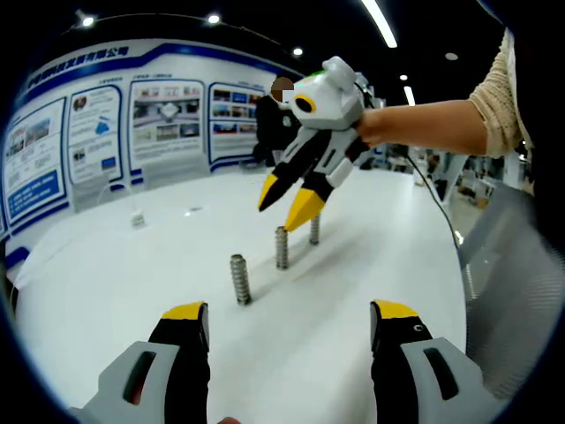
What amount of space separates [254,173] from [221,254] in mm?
874

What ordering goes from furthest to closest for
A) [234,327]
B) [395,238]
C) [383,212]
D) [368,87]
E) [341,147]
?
[368,87]
[383,212]
[395,238]
[341,147]
[234,327]

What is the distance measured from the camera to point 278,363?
11.8 centimetres

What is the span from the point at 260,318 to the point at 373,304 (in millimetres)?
114

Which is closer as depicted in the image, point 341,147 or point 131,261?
point 341,147

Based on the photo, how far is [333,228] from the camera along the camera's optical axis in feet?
1.190

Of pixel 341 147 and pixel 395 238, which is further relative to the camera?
pixel 395 238

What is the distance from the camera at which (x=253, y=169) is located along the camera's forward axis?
42.68 inches

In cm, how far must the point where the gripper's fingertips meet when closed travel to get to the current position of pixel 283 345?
5.7

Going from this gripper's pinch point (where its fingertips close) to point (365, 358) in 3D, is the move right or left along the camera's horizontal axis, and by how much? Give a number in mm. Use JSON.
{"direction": "right", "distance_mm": 64}

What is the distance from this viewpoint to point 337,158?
0.183m

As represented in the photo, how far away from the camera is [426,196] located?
25.49 inches

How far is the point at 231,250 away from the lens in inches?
11.27

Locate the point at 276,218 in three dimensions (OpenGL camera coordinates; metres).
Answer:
(-0.019, -0.004, -0.411)

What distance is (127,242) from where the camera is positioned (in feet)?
0.938

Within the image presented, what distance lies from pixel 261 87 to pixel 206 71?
950 mm

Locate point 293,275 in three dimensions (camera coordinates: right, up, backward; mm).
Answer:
(10, -74, -231)

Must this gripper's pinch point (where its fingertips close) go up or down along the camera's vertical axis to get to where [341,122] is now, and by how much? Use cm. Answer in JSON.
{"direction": "up", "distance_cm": 16.0}

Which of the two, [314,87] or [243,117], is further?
[243,117]

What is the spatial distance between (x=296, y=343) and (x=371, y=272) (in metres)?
0.143

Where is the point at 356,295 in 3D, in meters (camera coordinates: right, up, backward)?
(0.081, -0.090, -0.189)

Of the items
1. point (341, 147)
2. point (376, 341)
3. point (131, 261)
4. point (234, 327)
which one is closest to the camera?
point (376, 341)

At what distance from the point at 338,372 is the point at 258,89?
3.051m

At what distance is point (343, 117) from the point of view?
0.170 meters

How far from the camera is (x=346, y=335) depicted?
0.463 ft

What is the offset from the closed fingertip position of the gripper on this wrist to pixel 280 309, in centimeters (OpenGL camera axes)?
(-0.9, -3.7, -6.1)

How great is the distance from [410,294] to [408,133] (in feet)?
0.689
